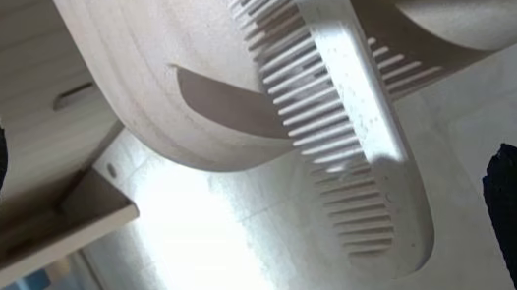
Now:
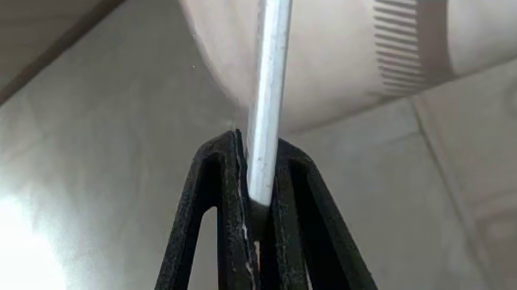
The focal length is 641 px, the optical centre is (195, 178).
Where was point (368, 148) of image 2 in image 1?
out of view
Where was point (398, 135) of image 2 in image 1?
out of view
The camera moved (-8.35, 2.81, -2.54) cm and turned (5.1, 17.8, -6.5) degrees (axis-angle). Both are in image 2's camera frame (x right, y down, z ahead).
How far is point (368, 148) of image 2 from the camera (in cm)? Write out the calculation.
In image 1: out of view, so can't triangulate
Depth ≈ 104.9 cm
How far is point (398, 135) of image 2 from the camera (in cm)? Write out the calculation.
In image 1: out of view, so can't triangulate
Depth ≈ 100.5 cm
